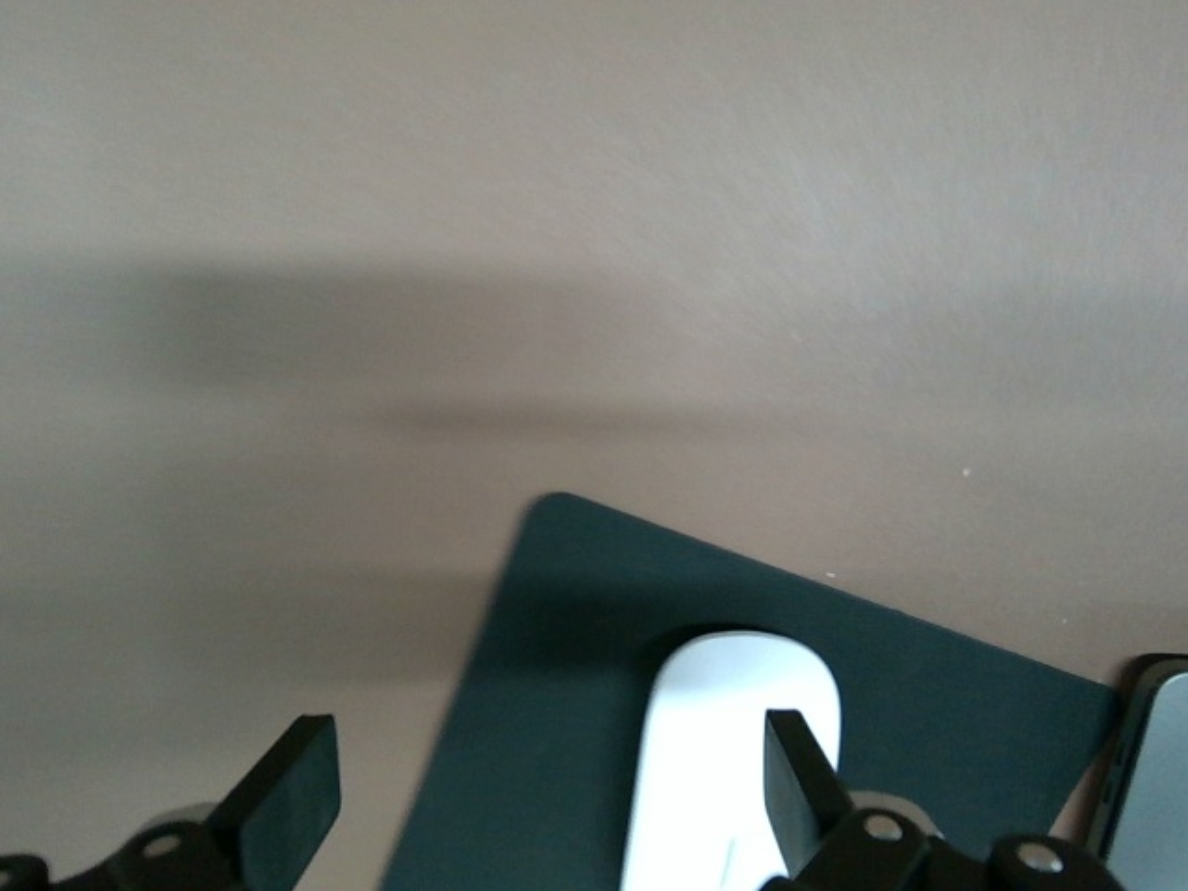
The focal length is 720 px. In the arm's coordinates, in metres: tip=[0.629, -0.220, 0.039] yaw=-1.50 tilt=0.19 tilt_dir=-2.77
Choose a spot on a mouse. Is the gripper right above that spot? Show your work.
Mouse: at (726, 734)
Going straight down, the gripper lands at: (554, 613)
Gap right in the image ≈ 0.050 m
Gap up in the image ≈ -0.035 m
Image right, in the arm's axes = (cos(yaw), sin(yaw)) = (cos(-1.50), sin(-1.50)) = (0.071, -0.997)
Image up, in the arm's axes = (-sin(yaw), cos(yaw)) = (0.997, 0.071)
Move = gap right · image right + gap up · image up = 0.050 · (0.071, -0.997) + (-0.035) · (0.997, 0.071) = (-0.031, -0.052) m
New position = tip + move = (0.629, -0.220) + (-0.031, -0.052) = (0.598, -0.272) m
Distance to move = √((-0.031)² + (-0.052)²) = 0.061 m
Lined up (within 0.02 m)? 0.061 ≥ 0.02, so no
